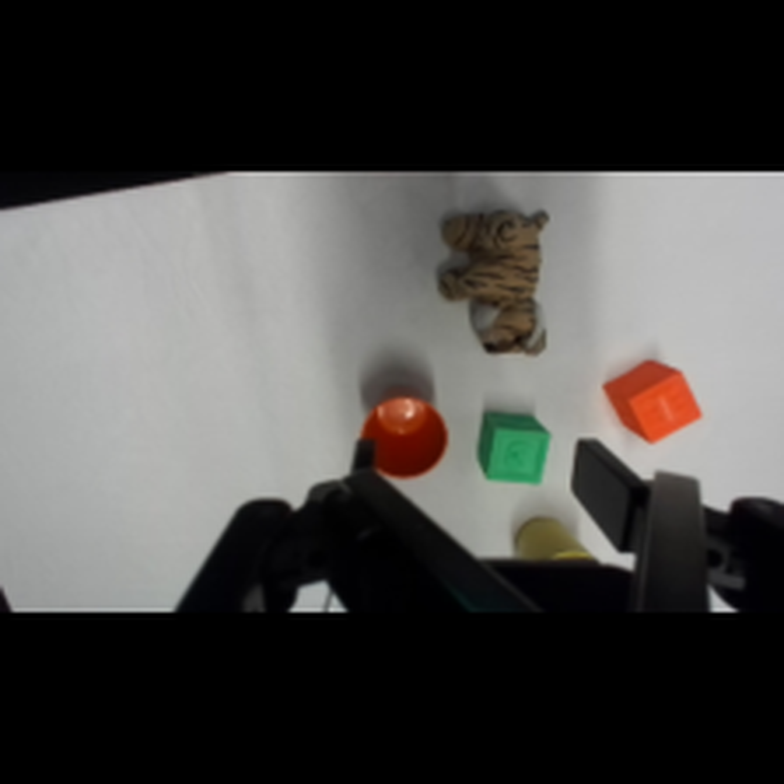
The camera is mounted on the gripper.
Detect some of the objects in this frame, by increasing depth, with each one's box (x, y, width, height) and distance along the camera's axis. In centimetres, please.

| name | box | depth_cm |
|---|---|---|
| tiger figurine | [441, 214, 109, 143] | 37.5 |
| orange block | [606, 360, 98, 84] | 40.7 |
| green block | [480, 413, 70, 73] | 42.1 |
| orange cup | [360, 399, 88, 81] | 45.1 |
| yellow cup | [514, 518, 81, 46] | 45.7 |

